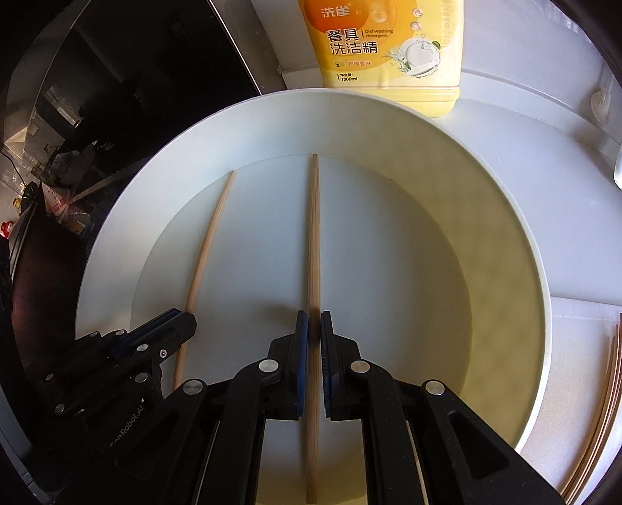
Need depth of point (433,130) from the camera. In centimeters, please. Approx. 9.1 centimeters.
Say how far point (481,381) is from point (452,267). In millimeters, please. Approx. 66 millimeters.
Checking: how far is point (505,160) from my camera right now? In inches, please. Approx. 6.1 inches.
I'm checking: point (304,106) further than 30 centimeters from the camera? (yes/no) No.
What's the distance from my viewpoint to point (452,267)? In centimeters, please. Approx. 12.0 centimeters.
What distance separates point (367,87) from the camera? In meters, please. Approx. 0.165 meters.
